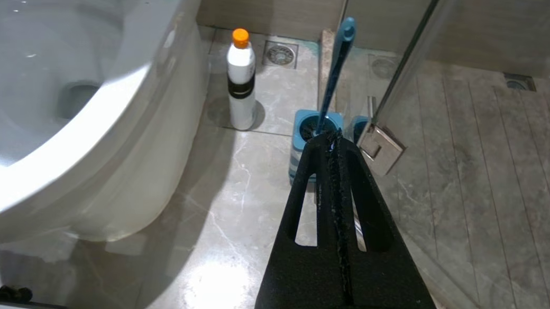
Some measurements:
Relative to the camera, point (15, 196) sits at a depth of 35.5 cm.
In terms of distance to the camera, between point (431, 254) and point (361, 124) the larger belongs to point (431, 254).
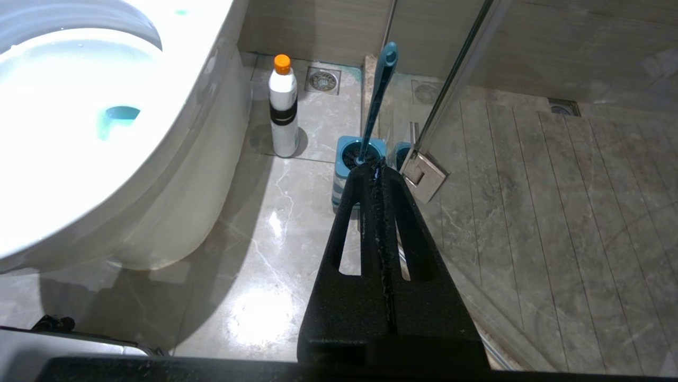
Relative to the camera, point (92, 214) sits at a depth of 35.8 cm.
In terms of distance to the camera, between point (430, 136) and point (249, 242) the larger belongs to point (249, 242).
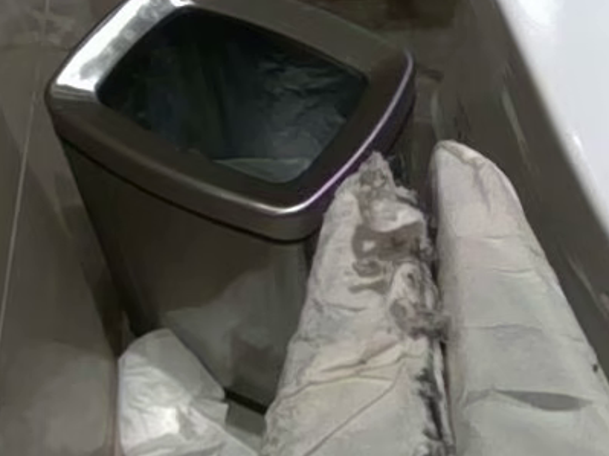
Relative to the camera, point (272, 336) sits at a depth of 74.0 cm.
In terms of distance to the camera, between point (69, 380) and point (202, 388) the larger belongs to point (202, 388).
